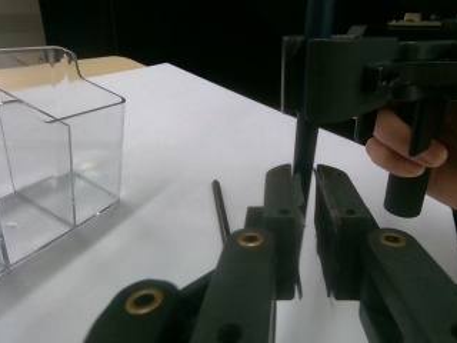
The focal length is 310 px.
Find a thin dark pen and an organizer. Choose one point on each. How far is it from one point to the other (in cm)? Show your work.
Thin dark pen: at (220, 199), depth: about 27.1 cm
Organizer: at (47, 117), depth: about 15.5 cm
Gap across the image: about 8.5 cm
Depth gap = 27.1 - 15.5 = 11.6 cm
Distance = sqrt(gap across the image^2 + depth gap^2) = sqrt(8.5^2 + 11.6^2) = 14.4 cm
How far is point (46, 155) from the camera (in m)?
0.162
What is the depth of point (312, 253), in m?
0.258
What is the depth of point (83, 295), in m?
0.174
